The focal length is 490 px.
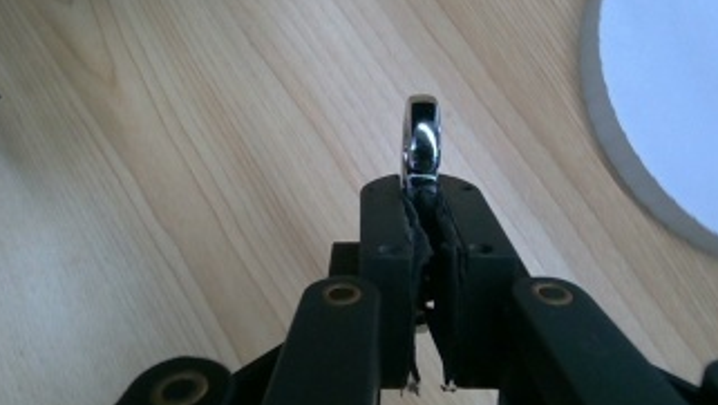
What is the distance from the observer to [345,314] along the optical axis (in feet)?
0.222

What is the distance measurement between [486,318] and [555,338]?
0.055 ft

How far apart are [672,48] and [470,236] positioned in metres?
0.172

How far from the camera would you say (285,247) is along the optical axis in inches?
7.17

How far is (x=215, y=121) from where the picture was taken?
0.190m

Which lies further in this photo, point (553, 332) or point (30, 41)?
point (30, 41)

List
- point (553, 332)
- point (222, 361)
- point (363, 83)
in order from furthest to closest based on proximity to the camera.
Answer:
point (363, 83)
point (222, 361)
point (553, 332)

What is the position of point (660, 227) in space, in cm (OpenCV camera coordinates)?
(12.1, 1.0, 19.0)

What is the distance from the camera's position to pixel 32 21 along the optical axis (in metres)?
0.195

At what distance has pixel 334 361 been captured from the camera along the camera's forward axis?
0.059 m

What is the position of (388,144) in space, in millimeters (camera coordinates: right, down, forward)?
(12, -23, 191)

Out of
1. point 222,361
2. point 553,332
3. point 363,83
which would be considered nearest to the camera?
point 553,332

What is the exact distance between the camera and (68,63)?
0.630 feet

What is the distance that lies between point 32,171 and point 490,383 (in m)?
0.181

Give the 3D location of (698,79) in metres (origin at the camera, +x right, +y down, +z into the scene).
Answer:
(0.138, -0.050, 0.191)

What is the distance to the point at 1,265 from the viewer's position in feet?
0.579

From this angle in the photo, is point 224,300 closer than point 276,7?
Yes

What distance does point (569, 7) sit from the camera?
0.207 meters

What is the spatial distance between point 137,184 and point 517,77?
0.157 meters

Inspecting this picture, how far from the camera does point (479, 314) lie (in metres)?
0.078

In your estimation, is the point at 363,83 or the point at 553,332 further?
the point at 363,83

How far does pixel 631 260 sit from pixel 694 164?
0.145 feet

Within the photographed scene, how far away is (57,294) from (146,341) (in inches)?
1.42
